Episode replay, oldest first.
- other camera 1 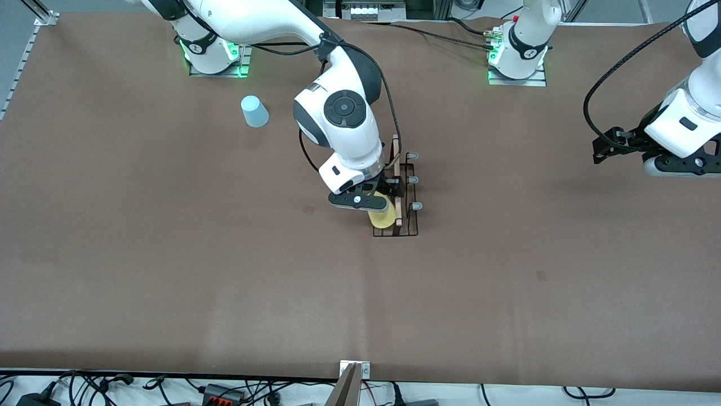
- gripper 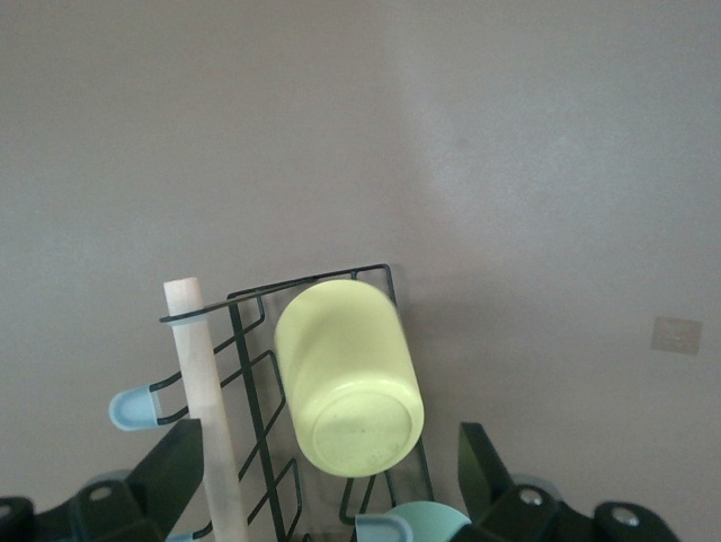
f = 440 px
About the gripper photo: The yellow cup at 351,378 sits 177 mm from the camera.
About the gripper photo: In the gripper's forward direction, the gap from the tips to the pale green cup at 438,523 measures 66 mm.
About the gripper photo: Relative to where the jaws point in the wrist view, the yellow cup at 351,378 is 15 mm up.
